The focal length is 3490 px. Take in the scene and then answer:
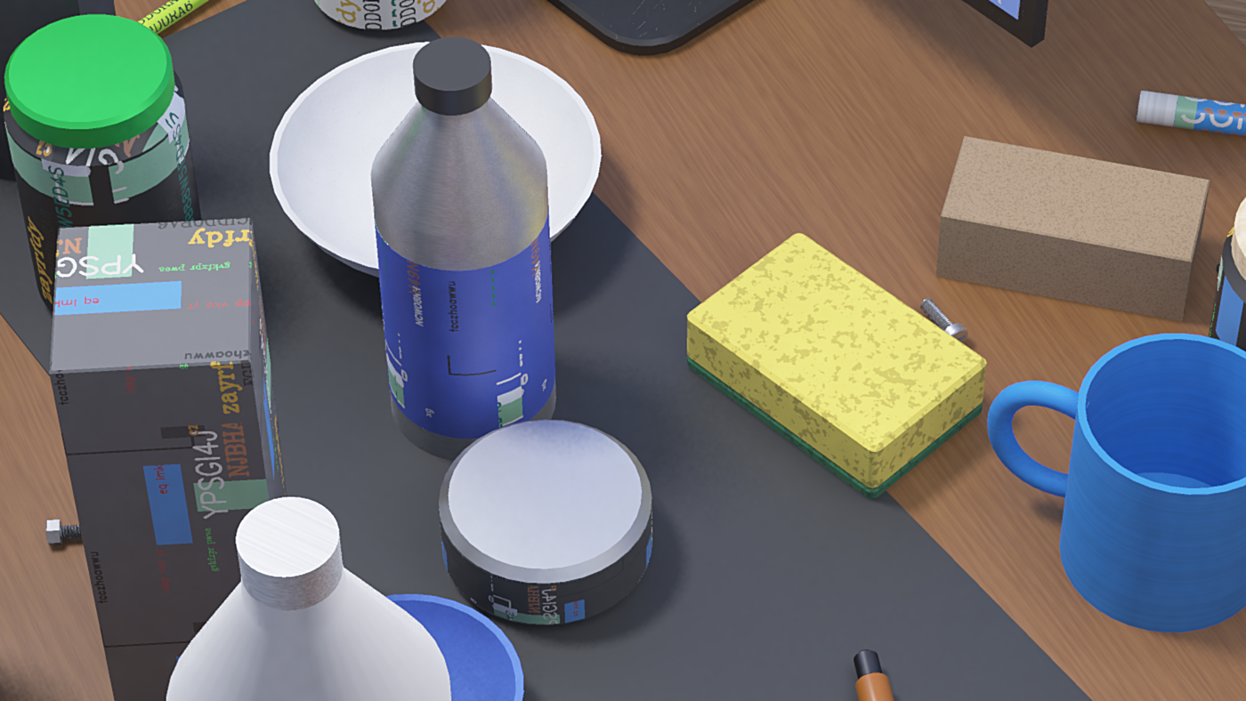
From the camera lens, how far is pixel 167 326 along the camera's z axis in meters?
1.23

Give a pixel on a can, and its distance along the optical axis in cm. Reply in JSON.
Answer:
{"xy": [546, 522], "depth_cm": 138.1}

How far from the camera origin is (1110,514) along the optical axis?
4.431 feet

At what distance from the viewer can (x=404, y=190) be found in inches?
53.17

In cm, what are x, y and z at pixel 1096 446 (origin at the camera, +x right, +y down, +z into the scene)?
(18.2, 3.7, 133.9)

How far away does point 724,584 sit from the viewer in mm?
1404

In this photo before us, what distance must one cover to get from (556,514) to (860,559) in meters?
0.13

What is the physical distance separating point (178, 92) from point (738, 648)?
32.6 cm

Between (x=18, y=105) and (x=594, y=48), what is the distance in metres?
0.31

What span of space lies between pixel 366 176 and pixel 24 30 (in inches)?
6.57

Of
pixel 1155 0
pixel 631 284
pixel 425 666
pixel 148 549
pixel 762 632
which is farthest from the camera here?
pixel 1155 0

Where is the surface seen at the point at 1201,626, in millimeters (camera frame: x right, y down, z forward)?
(230, 110, 1386)

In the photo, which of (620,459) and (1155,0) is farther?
(1155,0)

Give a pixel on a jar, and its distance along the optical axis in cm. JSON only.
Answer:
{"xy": [96, 132], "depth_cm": 140.8}

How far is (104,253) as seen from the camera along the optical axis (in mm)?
1254

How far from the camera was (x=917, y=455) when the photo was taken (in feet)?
4.72

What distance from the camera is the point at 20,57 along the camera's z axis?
1431mm

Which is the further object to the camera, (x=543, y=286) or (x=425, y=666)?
(x=543, y=286)

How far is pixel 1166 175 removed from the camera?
1.50 m
